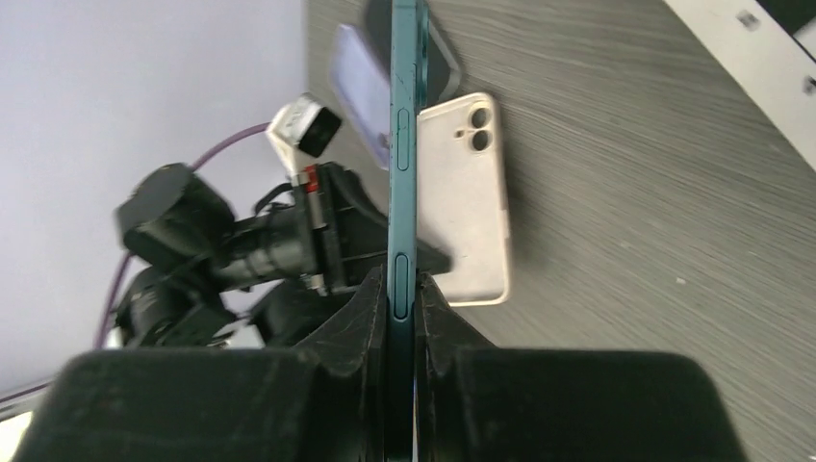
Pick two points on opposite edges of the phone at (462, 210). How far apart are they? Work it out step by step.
True span ≈ 15.9 cm
Edges: (452, 100), (471, 305)
Apparent span = √((471 − 452)² + (305 − 100)²) = 206 px
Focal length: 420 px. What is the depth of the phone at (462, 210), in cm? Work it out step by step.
Depth = focal length × true span ÷ apparent span = 420 × 15.9 ÷ 206 = 32.4 cm
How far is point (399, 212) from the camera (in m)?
0.107
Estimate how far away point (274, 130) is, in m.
0.333
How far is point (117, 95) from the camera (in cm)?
52.0
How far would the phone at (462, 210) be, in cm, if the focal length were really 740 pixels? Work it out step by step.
Depth = focal length × true span ÷ apparent span = 740 × 15.9 ÷ 206 = 57.1 cm
